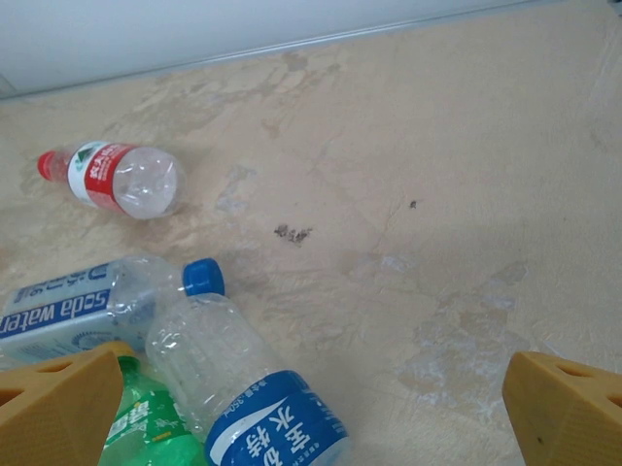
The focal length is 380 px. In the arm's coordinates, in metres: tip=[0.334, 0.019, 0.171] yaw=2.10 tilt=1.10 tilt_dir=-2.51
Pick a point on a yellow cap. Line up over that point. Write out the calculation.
Yellow cap: at (123, 347)
Spot straight below the gripper: (365, 446)
Error right in the picture ≈ -0.155 m
Error up in the picture ≈ 0.058 m
Picture right, in the arm's axes = (cos(yaw), sin(yaw)) = (cos(2.10), sin(2.10)) = (-0.505, 0.863)
Picture up, in the arm's axes = (-sin(yaw), cos(yaw)) = (-0.863, -0.505)
Move = error right × picture right + error up × picture up = -0.155 × (-0.505, 0.863) + 0.058 × (-0.863, -0.505) = (0.028, -0.163) m
Goal = tip + move = (0.334, 0.019) + (0.028, -0.163) = (0.362, -0.144) m
Length of the move = √(0.028² + (-0.163)²) = 0.165 m
Lined up to begin with (within 0.02 m)? 0.165 ≥ 0.02, so no
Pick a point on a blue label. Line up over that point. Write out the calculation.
Blue label: at (277, 424)
Spot straight below the gripper: (365, 446)
Error right in the picture ≈ -0.035 m
Error up in the picture ≈ 0.003 m
Picture right, in the arm's axes = (cos(yaw), sin(yaw)) = (cos(2.10), sin(2.10)) = (-0.505, 0.863)
Picture up, in the arm's axes = (-sin(yaw), cos(yaw)) = (-0.863, -0.505)
Move = error right × picture right + error up × picture up = -0.035 × (-0.505, 0.863) + 0.003 × (-0.863, -0.505) = (0.015, -0.032) m
Goal = tip + move = (0.334, 0.019) + (0.015, -0.032) = (0.349, -0.013) m
Length of the move = √(0.015² + (-0.032)²) = 0.035 m
Lined up to begin with (within 0.02 m)? 0.035 ≥ 0.02, so no
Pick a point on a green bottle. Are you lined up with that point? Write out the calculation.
Green bottle: at (148, 436)
Spot straight below the gripper: (365, 446)
Error right in the picture ≈ -0.108 m
Error up in the picture ≈ 0.000 m
Picture right, in the arm's axes = (cos(yaw), sin(yaw)) = (cos(2.10), sin(2.10)) = (-0.505, 0.863)
Picture up, in the arm's axes = (-sin(yaw), cos(yaw)) = (-0.863, -0.505)
Move = error right × picture right + error up × picture up = -0.108 × (-0.505, 0.863) + 0.000 × (-0.863, -0.505) = (0.055, -0.093) m
Goal = tip + move = (0.334, 0.019) + (0.055, -0.093) = (0.389, -0.074) m
Length of the move = √(0.055² + (-0.093)²) = 0.108 m
Lined up (within 0.02 m)? 0.108 ≥ 0.02, so no
